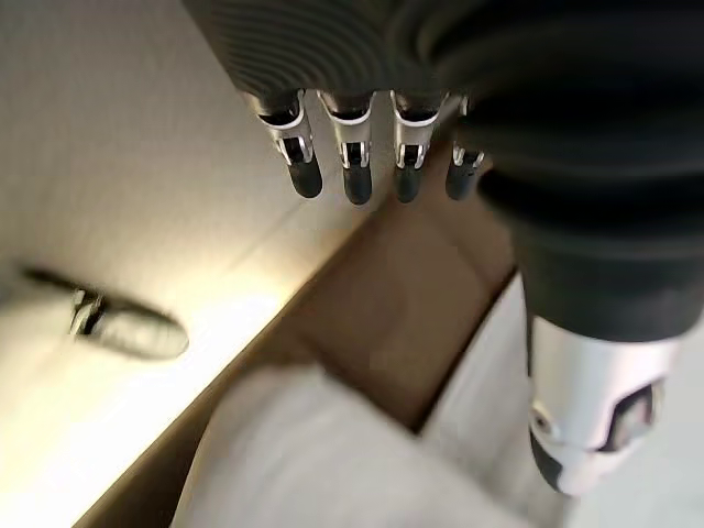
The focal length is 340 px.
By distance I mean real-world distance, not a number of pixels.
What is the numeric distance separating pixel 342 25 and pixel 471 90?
0.026 meters

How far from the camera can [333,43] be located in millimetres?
66

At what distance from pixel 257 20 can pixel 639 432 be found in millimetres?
113

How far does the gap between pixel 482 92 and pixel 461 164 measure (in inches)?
4.46

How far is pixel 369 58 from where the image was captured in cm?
6.6

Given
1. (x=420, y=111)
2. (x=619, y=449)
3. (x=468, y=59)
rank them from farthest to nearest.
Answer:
(x=420, y=111)
(x=619, y=449)
(x=468, y=59)

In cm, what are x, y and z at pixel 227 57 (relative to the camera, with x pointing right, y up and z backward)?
(-3.1, 5.2, -8.0)

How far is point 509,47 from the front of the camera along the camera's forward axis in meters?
0.048

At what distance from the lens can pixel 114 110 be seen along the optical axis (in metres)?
0.222

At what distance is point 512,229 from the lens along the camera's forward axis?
64 millimetres

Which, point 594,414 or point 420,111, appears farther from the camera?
point 420,111

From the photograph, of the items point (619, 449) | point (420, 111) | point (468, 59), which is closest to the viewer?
point (468, 59)

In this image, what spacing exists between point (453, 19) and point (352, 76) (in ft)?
0.090

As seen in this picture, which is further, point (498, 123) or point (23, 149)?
point (23, 149)

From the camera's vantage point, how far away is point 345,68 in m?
0.071

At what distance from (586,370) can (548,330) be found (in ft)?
0.033

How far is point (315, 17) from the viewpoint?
6.2cm

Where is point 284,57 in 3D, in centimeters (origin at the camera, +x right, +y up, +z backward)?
(-1.6, 4.8, -7.4)

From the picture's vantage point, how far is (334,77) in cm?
7.5

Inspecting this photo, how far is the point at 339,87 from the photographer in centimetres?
7.7

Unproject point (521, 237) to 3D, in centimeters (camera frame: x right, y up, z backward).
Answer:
(3.0, 0.9, -6.3)

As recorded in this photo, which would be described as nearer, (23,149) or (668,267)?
(668,267)

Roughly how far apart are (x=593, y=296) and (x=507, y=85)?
39 mm
